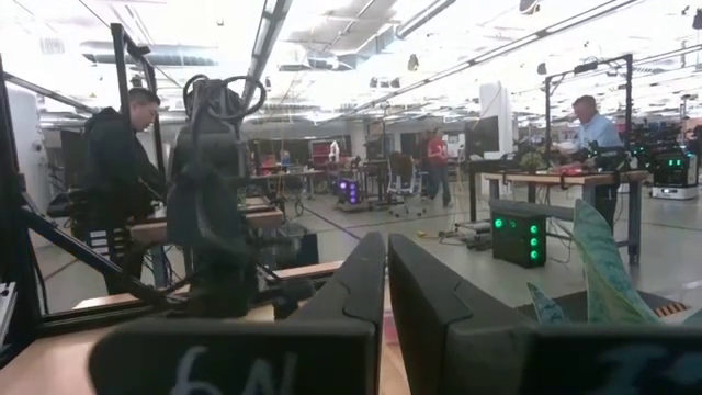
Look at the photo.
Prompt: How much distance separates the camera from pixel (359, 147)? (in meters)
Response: It's about 5.247 m away.

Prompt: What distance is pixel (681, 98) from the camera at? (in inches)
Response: Looks like 155.7 in.

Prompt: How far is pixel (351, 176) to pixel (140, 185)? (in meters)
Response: The distance is about 3.266 m.

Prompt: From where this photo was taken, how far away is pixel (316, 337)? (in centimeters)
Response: 3.4 cm or so.

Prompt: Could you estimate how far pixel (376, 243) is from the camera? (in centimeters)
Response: About 9.6 cm.

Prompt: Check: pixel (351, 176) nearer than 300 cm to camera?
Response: nope

